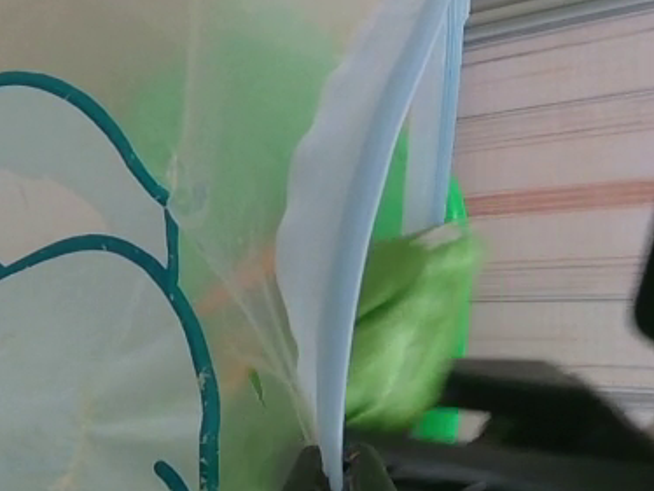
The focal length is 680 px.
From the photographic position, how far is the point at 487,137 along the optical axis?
0.860 m

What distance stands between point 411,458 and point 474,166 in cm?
77.0

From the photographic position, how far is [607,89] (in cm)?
79.2

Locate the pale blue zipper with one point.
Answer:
[359,229]

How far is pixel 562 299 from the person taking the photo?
778 millimetres

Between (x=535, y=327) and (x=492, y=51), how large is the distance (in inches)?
14.06

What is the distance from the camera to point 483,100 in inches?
34.30

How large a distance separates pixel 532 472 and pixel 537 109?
772 millimetres

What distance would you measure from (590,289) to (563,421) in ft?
2.134

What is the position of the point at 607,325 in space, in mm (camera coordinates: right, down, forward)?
(309, 89, 749)

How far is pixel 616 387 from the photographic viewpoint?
2.406ft

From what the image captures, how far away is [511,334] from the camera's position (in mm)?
802

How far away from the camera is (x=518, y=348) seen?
2.607ft

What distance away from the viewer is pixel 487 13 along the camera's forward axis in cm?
86.7

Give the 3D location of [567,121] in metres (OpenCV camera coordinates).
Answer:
(0.287, -0.148, 0.811)
